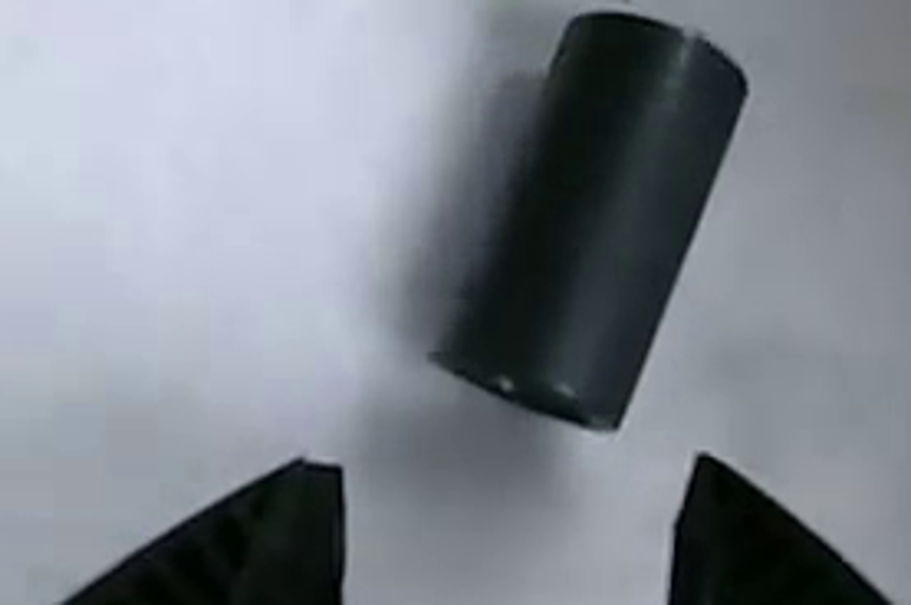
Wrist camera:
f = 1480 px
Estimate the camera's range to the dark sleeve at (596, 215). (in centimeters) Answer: The camera is 14.8 centimeters from the dark sleeve at (596, 215).
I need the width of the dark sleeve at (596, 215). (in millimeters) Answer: Looks like 19 millimeters.
